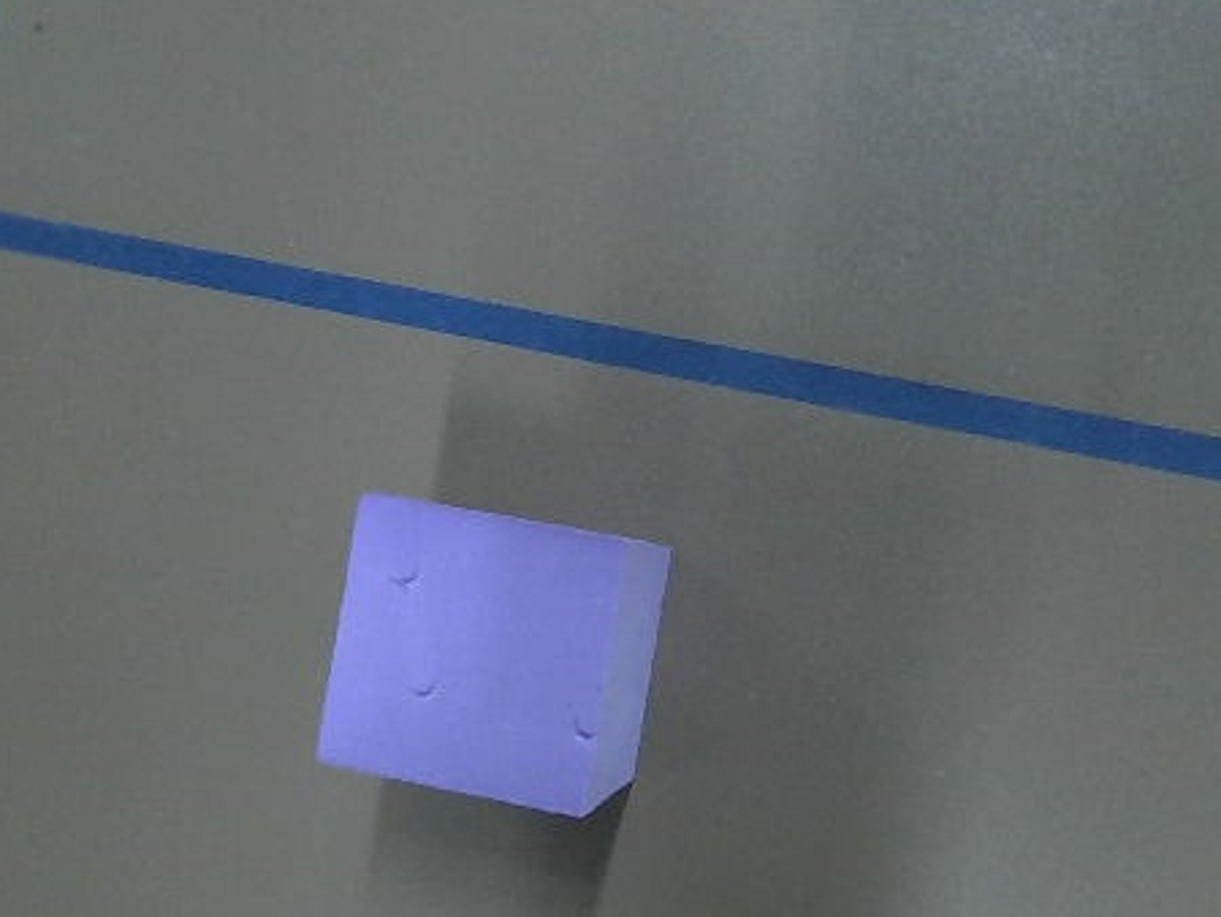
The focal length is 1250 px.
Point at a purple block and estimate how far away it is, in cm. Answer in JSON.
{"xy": [492, 655], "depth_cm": 26.9}
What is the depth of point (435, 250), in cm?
33.4
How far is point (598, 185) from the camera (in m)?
0.325
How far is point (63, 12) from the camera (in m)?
0.352
